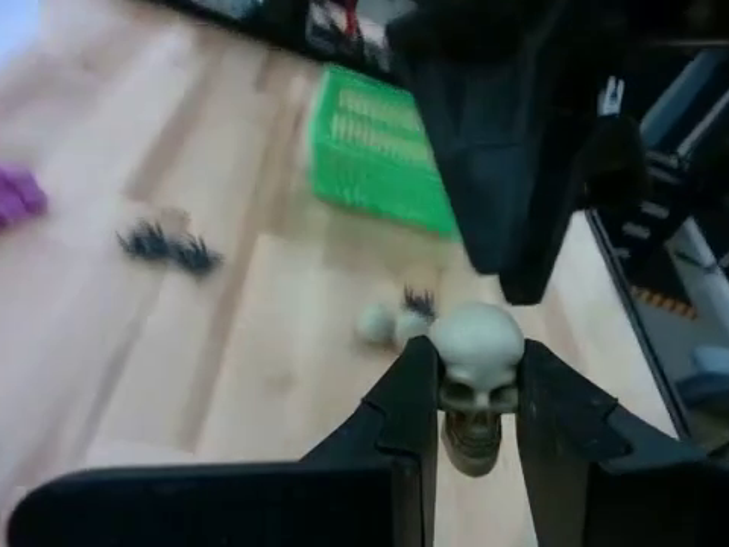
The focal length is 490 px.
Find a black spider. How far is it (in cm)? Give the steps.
Pixel: (145, 243)
Edge pixels: (129, 253), (162, 235)
Apparent size = √((162 − 129)² + (253 − 235)²) = 38 px
Actual size ≈ 2.1 cm
Distance = focal length × actual size / apparent size = 490 × 2.1 / 38 = 27.1 cm
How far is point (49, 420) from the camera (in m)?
0.209
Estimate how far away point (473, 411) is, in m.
0.093
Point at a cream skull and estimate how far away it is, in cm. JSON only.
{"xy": [476, 335], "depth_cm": 9.8}
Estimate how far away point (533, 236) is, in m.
0.156
